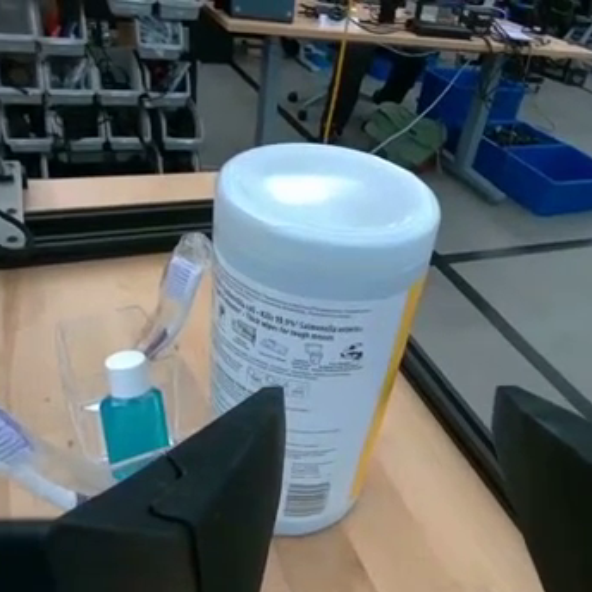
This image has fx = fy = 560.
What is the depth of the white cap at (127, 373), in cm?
31.5
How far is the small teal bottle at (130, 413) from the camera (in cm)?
30.7
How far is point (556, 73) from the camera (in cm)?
530.4
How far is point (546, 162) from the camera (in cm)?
309.5
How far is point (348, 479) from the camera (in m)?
0.327
